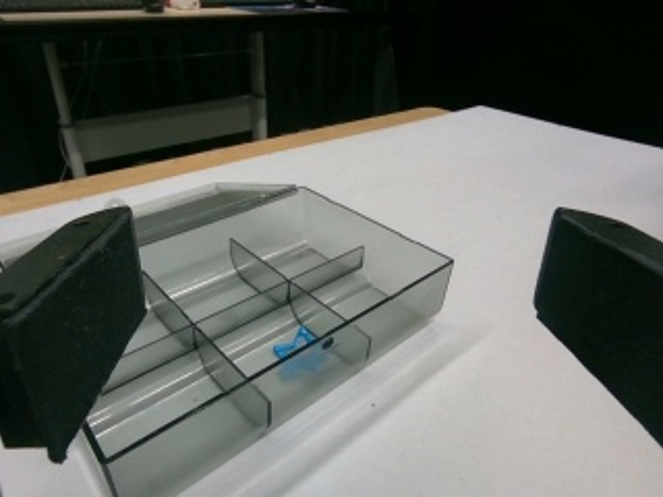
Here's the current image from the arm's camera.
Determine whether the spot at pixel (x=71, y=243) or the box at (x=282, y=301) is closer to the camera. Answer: The spot at pixel (x=71, y=243)
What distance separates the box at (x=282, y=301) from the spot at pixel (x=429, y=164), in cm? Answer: 30.1 centimetres
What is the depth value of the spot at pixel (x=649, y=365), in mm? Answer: 72 millimetres
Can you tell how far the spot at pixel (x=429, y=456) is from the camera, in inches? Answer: 7.5 inches
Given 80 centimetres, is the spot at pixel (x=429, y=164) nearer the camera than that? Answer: Yep
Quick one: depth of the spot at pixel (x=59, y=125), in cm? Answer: 163.1 centimetres
